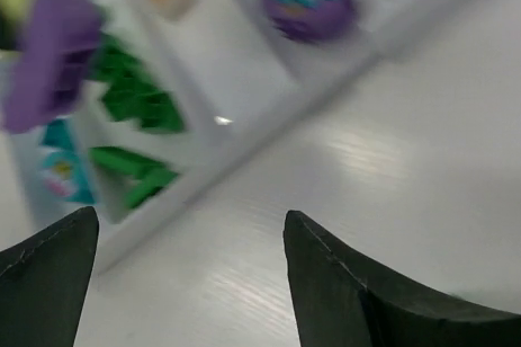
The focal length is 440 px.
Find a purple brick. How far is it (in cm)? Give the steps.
Pixel: (62, 30)
Opposite edges: (21, 53), (84, 76)
Size in the image = √((84 - 21)² + (76 - 53)²) = 67 px
Physical size ≈ 2.7 cm
Distance = focal length · physical size / size in the image = 440 · 2.7 / 67 = 17.7 cm
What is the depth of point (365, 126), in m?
0.30
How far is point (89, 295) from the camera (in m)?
0.41
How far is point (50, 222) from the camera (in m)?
0.42
